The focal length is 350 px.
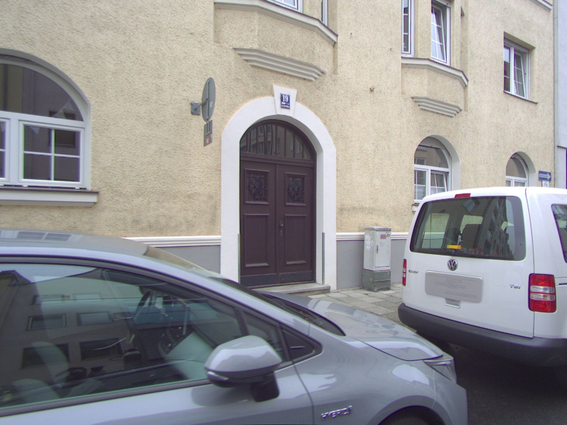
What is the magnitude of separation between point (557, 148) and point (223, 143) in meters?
11.6

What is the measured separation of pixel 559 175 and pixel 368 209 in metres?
8.60

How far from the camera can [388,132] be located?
7581mm

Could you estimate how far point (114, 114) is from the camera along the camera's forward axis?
4.82 metres

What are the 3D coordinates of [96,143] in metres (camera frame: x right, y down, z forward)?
(-2.53, -0.90, 4.72)

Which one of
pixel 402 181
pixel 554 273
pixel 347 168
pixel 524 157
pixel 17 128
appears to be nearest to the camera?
pixel 554 273

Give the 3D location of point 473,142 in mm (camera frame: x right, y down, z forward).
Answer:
(4990, -1764, 9207)

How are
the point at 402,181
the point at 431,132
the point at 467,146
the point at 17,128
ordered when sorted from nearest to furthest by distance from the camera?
the point at 17,128, the point at 402,181, the point at 431,132, the point at 467,146

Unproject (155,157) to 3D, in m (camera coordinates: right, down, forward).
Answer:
(-1.87, -0.78, 5.11)

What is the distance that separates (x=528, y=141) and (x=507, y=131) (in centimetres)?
116

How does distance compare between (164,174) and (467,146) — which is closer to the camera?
(164,174)

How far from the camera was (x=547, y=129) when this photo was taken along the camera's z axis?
37.2 ft

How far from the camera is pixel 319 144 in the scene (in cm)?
662

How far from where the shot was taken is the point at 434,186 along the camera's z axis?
9.13m

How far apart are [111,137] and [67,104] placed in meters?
0.88

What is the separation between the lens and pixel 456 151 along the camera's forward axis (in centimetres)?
880

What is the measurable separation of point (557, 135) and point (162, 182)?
12525 millimetres

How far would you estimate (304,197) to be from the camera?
6.81 meters

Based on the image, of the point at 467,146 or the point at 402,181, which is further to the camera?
the point at 467,146

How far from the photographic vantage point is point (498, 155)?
389 inches

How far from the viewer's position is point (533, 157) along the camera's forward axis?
10880mm

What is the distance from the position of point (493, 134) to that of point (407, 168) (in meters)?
3.71

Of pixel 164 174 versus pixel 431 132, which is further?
pixel 431 132
